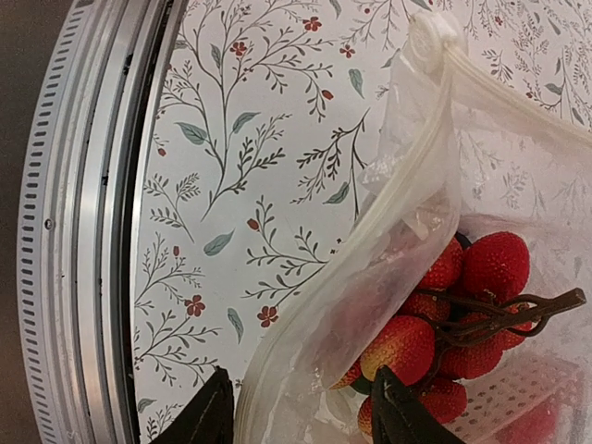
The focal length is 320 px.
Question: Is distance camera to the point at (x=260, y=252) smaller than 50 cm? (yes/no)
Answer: Yes

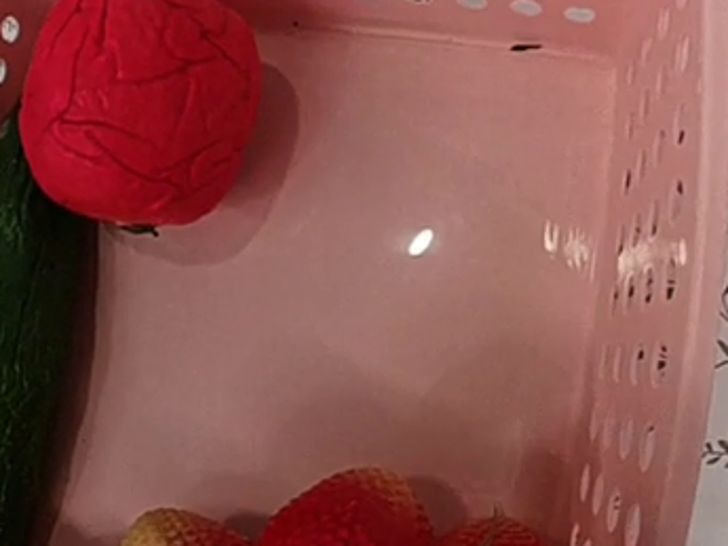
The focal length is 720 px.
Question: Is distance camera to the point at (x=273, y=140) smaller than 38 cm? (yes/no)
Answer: Yes

